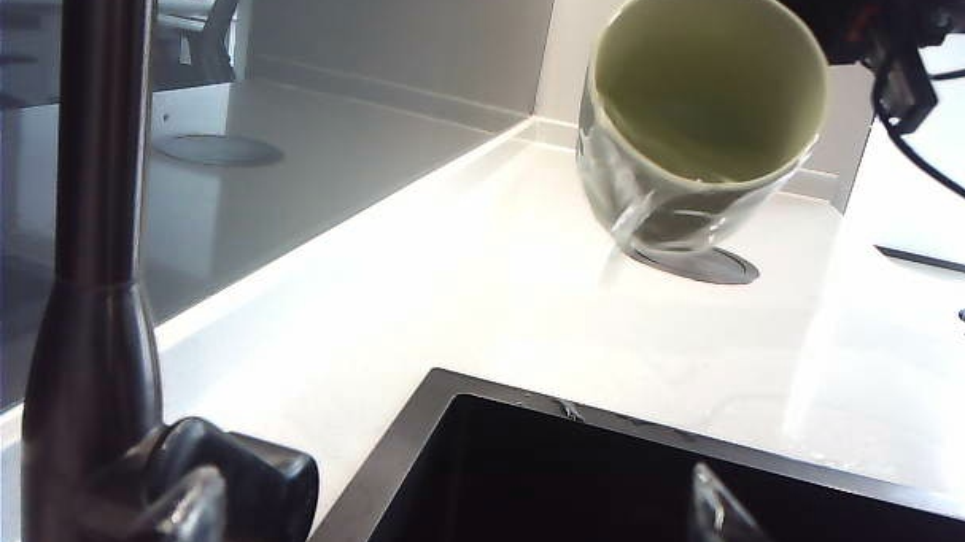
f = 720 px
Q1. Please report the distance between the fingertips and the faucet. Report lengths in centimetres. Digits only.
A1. 18.4

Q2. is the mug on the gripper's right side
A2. yes

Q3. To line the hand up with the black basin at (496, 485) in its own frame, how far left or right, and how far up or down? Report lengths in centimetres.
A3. left by 1.0, down by 30.4

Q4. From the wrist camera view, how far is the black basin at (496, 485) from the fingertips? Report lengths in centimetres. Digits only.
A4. 39.9

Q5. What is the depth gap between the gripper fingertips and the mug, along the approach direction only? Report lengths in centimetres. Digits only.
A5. 23.0

